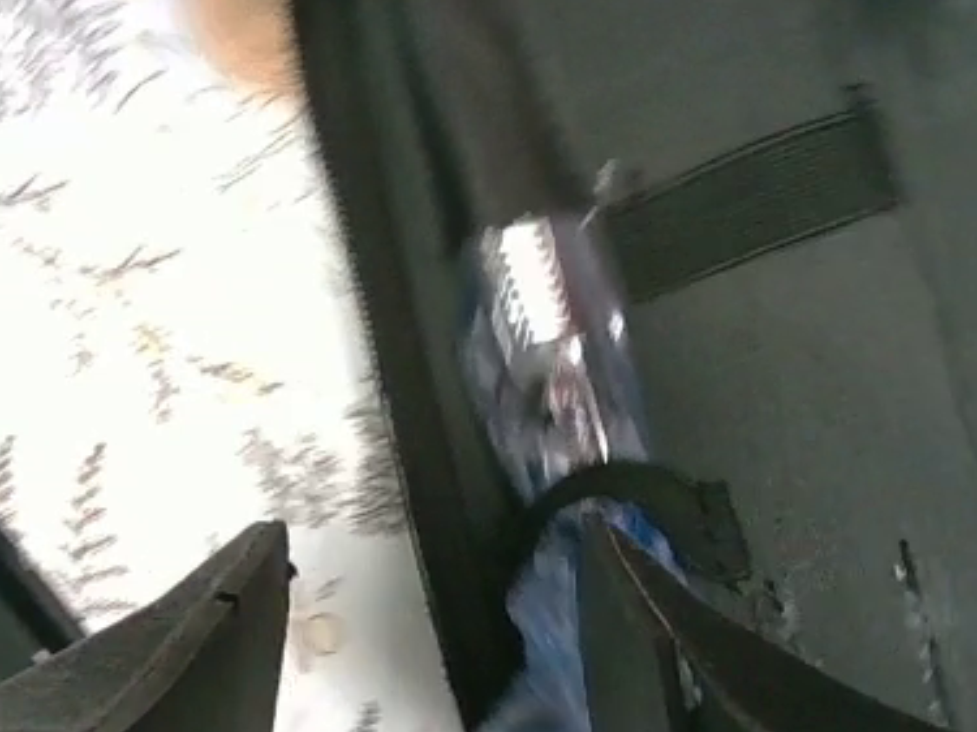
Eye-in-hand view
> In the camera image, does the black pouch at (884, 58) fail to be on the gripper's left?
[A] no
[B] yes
[B] yes
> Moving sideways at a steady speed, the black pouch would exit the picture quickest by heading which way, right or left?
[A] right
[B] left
[A] right
